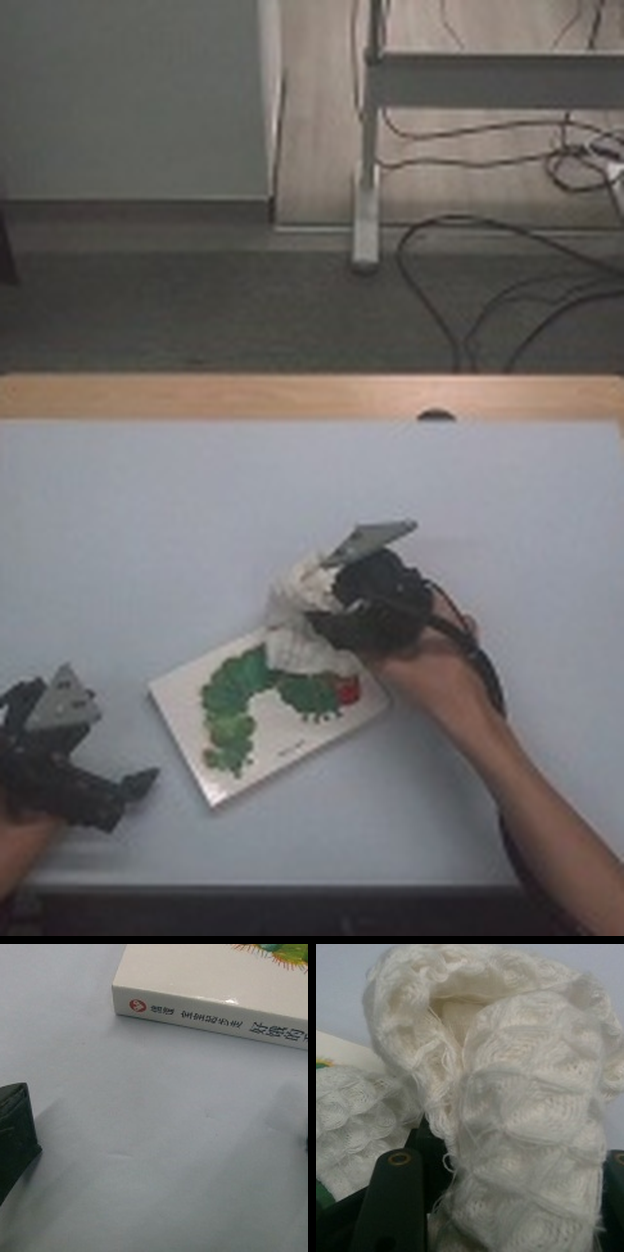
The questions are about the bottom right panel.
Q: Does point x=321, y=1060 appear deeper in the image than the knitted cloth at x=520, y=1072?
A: yes
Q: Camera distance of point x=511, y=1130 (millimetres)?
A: 61
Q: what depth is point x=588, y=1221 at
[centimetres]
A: 6
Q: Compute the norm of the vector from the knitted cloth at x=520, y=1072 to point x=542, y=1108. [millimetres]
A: 10
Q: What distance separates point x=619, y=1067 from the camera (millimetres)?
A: 88
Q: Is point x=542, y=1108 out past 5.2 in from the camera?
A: no
